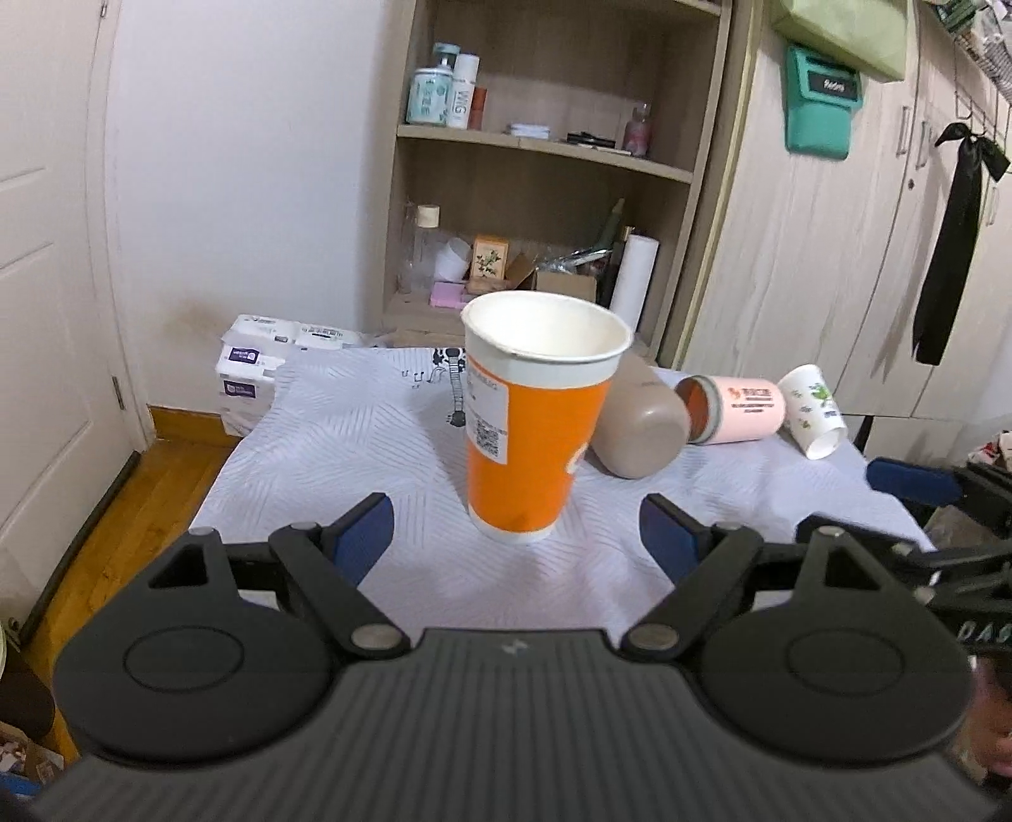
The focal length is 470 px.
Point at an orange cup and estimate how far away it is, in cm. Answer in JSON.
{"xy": [538, 437], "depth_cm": 23.0}
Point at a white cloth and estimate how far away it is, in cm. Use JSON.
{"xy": [355, 443], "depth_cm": 33.5}
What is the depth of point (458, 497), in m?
0.307
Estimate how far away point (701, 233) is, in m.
0.682
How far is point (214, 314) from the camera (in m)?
1.070
